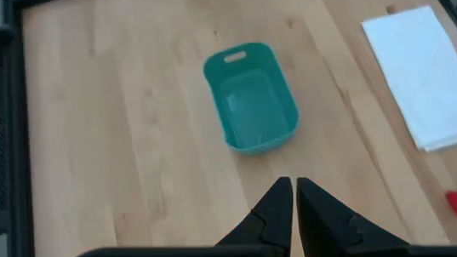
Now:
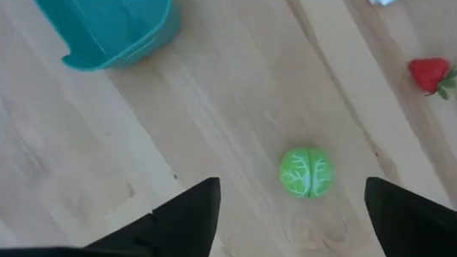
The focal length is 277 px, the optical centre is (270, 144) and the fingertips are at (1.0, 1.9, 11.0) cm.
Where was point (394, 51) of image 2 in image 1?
[434, 183]
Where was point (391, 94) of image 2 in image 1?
[432, 213]
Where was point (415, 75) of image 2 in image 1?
[451, 201]
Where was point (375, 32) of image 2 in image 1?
[420, 168]
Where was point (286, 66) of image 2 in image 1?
[354, 179]
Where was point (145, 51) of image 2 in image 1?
[267, 148]
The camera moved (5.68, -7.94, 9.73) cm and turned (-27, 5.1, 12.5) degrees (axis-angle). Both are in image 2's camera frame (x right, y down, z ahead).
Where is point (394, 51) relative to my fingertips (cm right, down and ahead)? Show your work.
Match in image 1: (434, 183)
Lens distortion: small
Corrected for the turn = (434, 183) rotated by (27, -5.1, -12.5) degrees = (403, 15)
Shift in y = 15 − 51 = -36 px
Pixels from centre = 15 − 144 = -129 px
Depth = (focal length × move down − pixels from centre × move ahead) ÷ shift = (277 × (-7.94) − (-129) × 9.73) ÷ (-36) = (-2199.38 − (-1255.17)) ÷ (-36) = -944.21 ÷ (-36) = 26.2 cm
Right of the camera = (x − centre x) × depth ÷ focal length = (394 − 270) × 26.2 ÷ 277 = 11.7 cm
Down from the camera = (y − centre y) × depth ÷ focal length = (51 − 144) × 26.2 ÷ 277 = -8.8 cm
From the fingertips = (right, down, depth) − fingertips = (11.7, -8.8, 26.2) − (1.0, 1.9, 11.0) = (10.7, -10.7, 15.2) cm
Between the fingers? no
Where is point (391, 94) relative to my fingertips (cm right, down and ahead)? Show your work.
Match in image 1: (432, 213)
Lens distortion: small
Corrected for the turn = (432, 213) rotated by (27, -5.1, -12.5) degrees = (400, 47)
Shift in y = 47 − 94 = -47 px
Pixels from centre = 47 − 144 = -97 px
Depth = (focal length × move down − pixels from centre × move ahead) ÷ shift = (277 × (-7.94) − (-97) × 9.73) ÷ (-47) = (-2199.38 − (-943.81)) ÷ (-47) = -1255.57 ÷ (-47) = 26.7 cm
Right of the camera ≈ 11.9 cm
Down from the camera ≈ -4.8 cm
From the fingertips = (right, down, depth) − fingertips = (11.9, -4.8, 26.7) − (1.0, 1.9, 11.0) = (10.9, -6.7, 15.7) cm
Between the fingers? no
